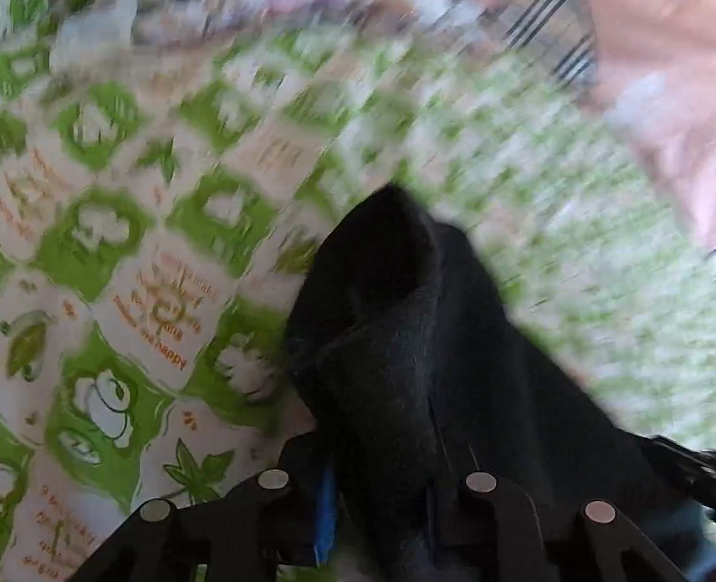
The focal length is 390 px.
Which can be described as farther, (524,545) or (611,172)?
(611,172)

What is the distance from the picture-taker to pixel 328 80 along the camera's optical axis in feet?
0.72

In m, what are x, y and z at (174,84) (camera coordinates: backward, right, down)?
(-0.164, -0.093, -0.104)

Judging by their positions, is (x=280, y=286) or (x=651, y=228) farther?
(x=651, y=228)

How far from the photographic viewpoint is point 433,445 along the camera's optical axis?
0.10 m

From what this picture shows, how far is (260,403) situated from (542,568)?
0.11 metres

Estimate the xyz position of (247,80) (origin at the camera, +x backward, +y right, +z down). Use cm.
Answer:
(-19.1, -6.2, -11.7)

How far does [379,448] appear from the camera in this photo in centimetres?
9.4

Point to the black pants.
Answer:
(405, 336)

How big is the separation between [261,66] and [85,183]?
0.13m

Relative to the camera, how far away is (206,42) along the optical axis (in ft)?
0.60

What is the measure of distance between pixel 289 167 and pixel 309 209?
0.03 m

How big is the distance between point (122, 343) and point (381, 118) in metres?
0.20

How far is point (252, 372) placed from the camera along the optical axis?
135 millimetres

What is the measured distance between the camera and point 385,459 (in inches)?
3.68

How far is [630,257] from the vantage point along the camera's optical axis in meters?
0.36

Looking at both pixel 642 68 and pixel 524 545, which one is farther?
pixel 642 68

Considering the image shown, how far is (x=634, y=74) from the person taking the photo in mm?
363
